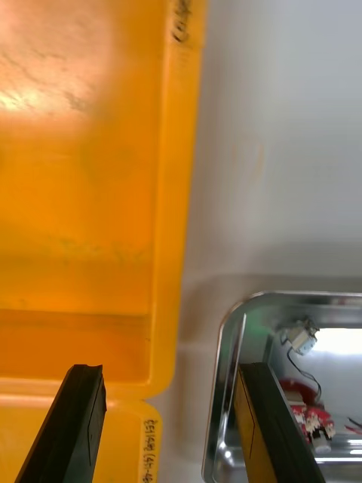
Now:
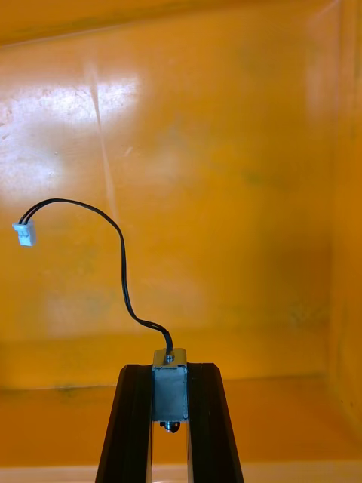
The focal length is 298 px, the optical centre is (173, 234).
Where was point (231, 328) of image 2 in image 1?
[55, 259]
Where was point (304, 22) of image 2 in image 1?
out of view
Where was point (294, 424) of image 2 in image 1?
[93, 353]
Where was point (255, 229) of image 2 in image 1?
[79, 157]
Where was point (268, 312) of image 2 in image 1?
[92, 247]
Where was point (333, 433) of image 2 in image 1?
[124, 363]
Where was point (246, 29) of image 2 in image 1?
out of view
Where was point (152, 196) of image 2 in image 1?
out of view
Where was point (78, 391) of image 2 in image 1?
out of view
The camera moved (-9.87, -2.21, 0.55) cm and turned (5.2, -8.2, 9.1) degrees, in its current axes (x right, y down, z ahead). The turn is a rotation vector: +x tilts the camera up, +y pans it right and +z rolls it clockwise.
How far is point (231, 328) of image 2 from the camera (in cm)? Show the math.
Same point in image 1: (55, 259)
Lens distortion: small
Without the rotation = (55, 259) rotated by (-5.2, 8.2, -9.1) degrees = (108, 299)
Parallax in x = 108 - 231 = -123 px
Pixels from centre = 108 - 173 = -65 px
Depth = (focal length * move right - pixels from centre * move ahead) / parallax = (298 * (-9.87) - (-65) * 0.55) / (-123) = (-2941.26 - (-35.75)) / (-123) = -2905.51 / (-123) = 23.6 cm
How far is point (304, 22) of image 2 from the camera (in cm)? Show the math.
Same point in image 1: out of view, so can't triangulate
Depth by eye ≈ 16.9 cm
